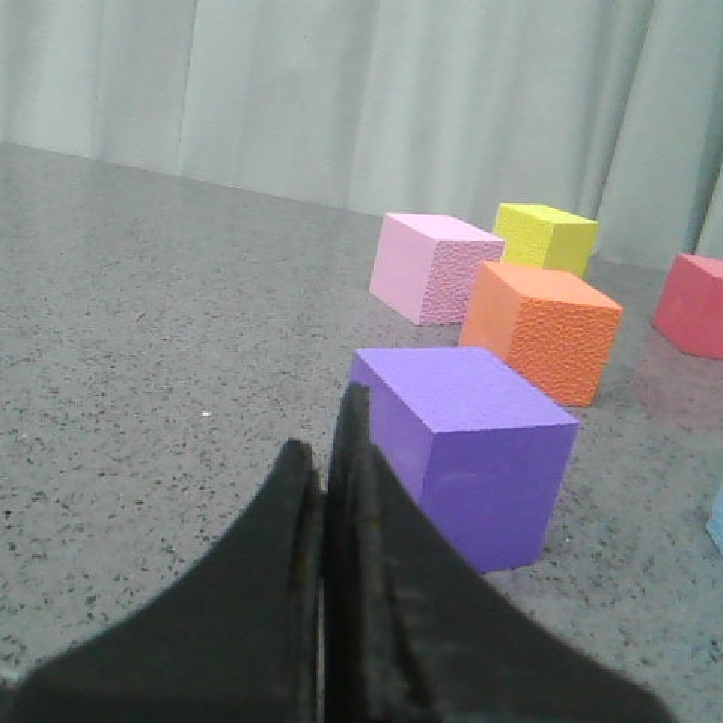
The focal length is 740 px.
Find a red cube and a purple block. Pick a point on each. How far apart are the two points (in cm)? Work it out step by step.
Red cube: at (720, 309), depth ≈ 52.5 cm
Purple block: at (476, 443), depth ≈ 23.6 cm
Offset in the image plane ≈ 23.1 cm
Depth offset = 52.5 - 23.6 = 28.9 cm
Total distance = √(offset in the image plane² + depth offset²) = √(23.1² + 28.9²) = 37.0 cm
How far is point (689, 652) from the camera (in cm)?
24.4
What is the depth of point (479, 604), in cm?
7.4
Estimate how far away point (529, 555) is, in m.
0.269
